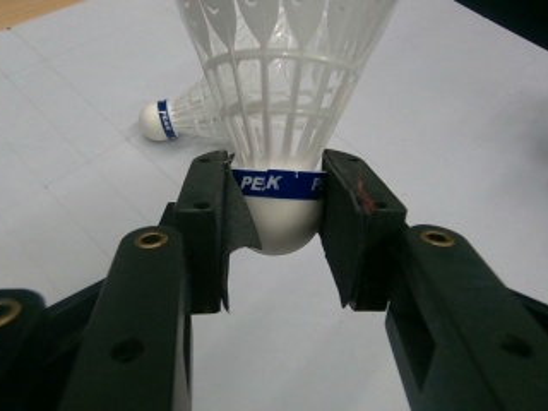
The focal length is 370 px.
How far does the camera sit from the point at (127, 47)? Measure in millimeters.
297 mm
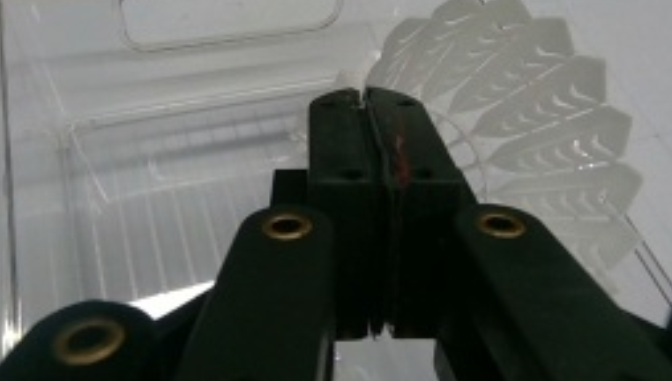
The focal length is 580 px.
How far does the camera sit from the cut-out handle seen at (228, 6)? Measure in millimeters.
290 mm
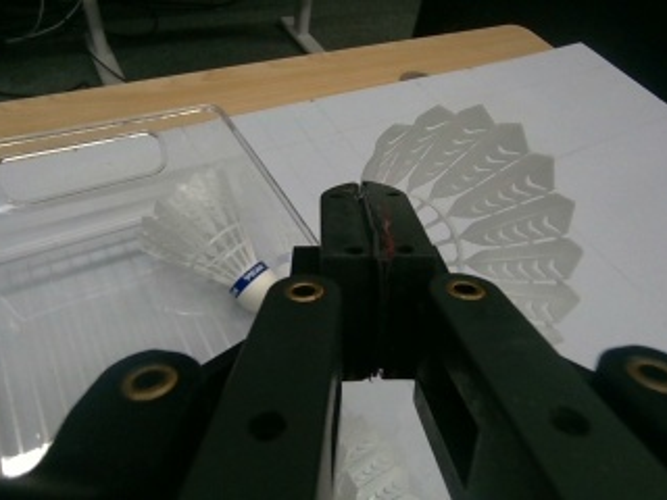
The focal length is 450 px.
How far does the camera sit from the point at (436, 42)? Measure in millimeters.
554 mm
